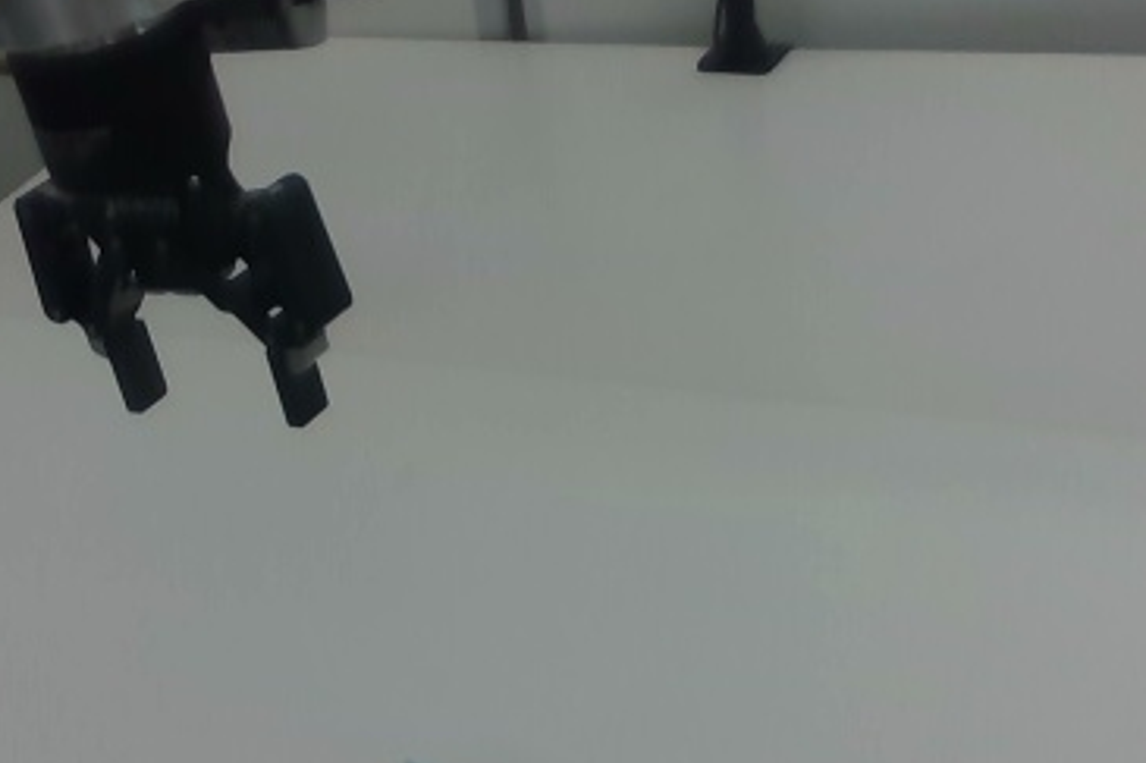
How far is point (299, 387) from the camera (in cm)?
77.1
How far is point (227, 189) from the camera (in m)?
0.740
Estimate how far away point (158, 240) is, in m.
0.751
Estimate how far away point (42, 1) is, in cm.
68.7
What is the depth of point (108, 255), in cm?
77.6
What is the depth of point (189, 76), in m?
0.724
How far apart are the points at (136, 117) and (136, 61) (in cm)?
2.1
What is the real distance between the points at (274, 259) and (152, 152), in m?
0.061
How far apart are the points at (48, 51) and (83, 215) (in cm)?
8.5
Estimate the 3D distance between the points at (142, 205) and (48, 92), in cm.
6.3
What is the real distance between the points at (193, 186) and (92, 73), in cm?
5.9
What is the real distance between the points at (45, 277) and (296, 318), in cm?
13.6
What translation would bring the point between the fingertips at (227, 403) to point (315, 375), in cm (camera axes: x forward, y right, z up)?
-4.0, 4.0, 1.0
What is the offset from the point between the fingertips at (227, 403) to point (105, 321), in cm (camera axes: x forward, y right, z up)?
-0.4, -5.1, 3.4
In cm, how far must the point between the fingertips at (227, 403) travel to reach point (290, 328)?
7.0
